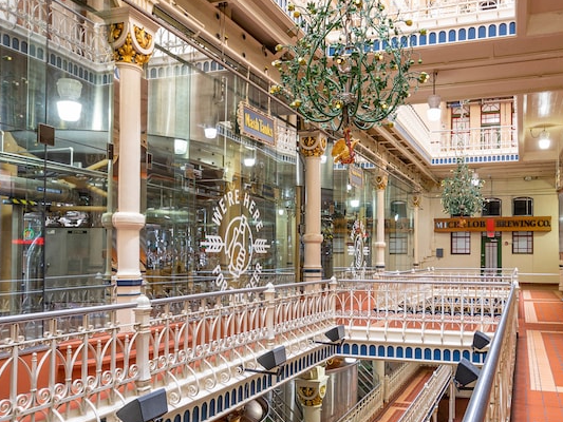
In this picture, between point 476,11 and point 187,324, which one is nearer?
point 187,324

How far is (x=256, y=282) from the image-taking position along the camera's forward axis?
9441mm

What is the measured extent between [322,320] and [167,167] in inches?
143

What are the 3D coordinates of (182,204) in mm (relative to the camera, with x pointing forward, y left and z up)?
(7508, 1320, 95)

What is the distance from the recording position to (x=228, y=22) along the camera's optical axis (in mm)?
8155

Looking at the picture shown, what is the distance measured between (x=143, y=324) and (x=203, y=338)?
3.20 feet

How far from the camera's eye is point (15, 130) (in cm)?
555

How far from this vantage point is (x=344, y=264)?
14.4 m

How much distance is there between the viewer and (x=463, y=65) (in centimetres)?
1006

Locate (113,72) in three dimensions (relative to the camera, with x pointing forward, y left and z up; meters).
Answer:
(6.23, 1.86, 1.54)

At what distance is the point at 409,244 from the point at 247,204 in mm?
15568

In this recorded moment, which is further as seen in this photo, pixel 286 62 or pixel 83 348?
pixel 286 62

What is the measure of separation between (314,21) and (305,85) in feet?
1.92

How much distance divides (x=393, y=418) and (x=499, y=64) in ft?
32.2

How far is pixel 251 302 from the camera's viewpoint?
6.68m

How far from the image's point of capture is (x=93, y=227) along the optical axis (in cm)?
621

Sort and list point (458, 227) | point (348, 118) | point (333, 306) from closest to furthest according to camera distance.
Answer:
point (348, 118), point (333, 306), point (458, 227)

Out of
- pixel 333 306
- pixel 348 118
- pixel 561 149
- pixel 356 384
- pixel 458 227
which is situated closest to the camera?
pixel 348 118

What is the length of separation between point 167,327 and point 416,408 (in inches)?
422

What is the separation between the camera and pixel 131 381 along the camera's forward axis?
4.62 m

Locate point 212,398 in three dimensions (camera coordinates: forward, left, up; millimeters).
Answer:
(5577, 673, -1844)

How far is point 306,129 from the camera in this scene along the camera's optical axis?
11355mm

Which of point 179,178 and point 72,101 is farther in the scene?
point 179,178
